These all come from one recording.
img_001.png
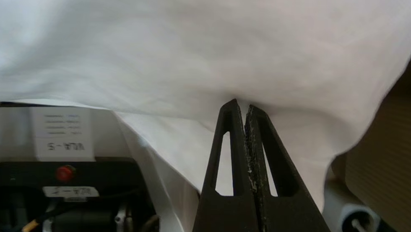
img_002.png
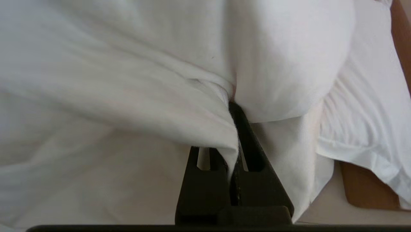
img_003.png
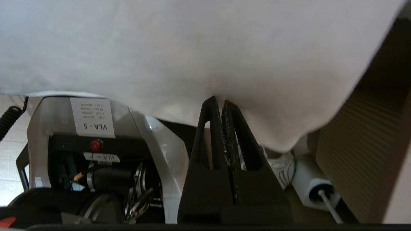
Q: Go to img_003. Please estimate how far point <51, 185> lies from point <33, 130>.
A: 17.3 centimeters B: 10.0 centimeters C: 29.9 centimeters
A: A
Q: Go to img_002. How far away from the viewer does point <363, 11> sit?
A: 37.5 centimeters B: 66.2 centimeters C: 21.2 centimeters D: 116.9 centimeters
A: B
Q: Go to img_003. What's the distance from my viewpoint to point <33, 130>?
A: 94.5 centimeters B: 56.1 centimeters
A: B
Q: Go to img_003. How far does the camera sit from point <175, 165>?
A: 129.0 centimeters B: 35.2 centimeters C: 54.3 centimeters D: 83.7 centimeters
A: C
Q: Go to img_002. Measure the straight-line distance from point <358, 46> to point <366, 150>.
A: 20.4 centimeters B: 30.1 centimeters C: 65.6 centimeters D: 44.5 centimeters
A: B
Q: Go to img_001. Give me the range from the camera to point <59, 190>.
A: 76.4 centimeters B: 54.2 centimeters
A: B
